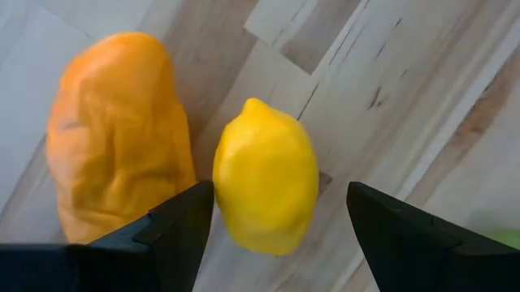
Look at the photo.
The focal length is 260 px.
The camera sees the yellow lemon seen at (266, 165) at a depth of 4 inches.
